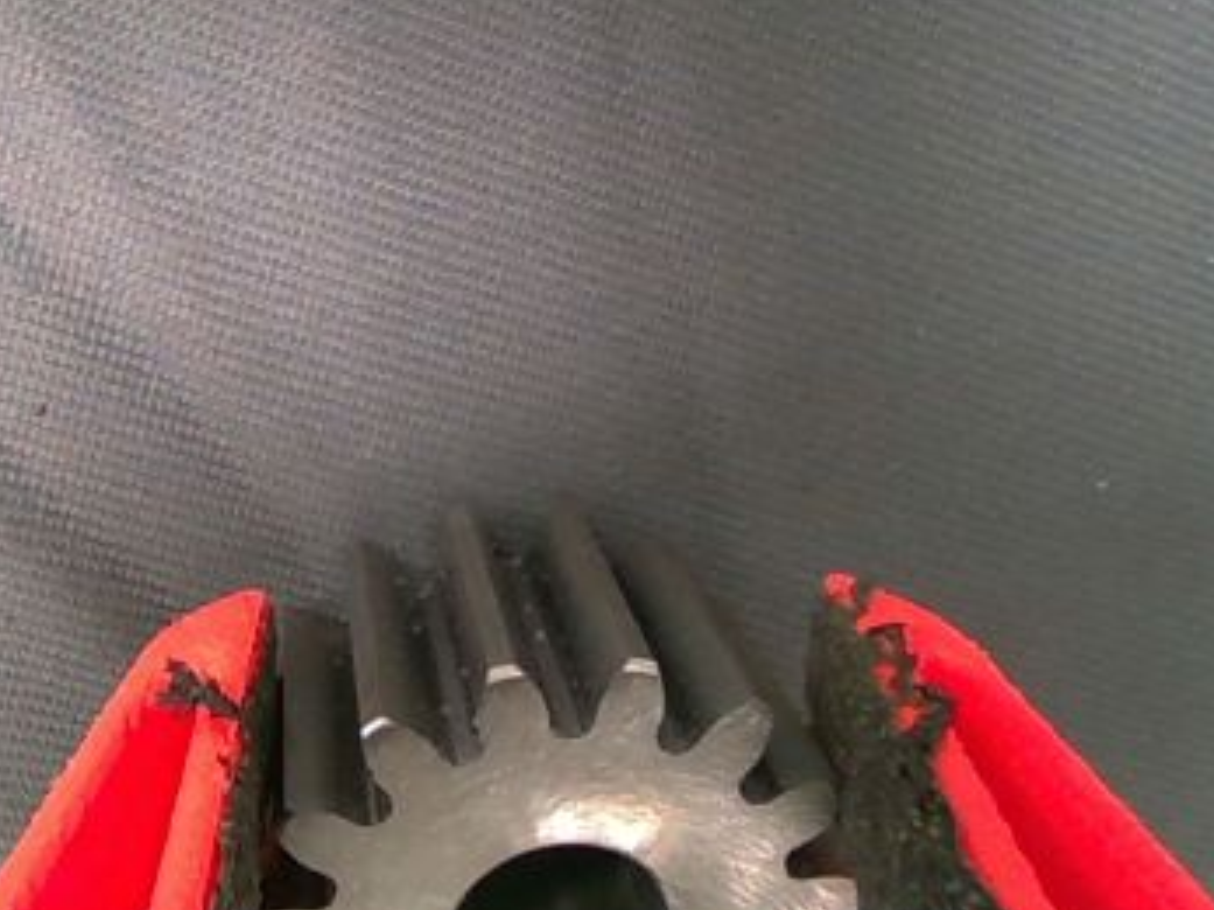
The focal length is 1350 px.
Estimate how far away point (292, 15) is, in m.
0.097
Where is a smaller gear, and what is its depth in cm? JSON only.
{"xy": [551, 873], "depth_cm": 8.9}
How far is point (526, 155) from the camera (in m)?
0.102
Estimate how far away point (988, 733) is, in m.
0.073
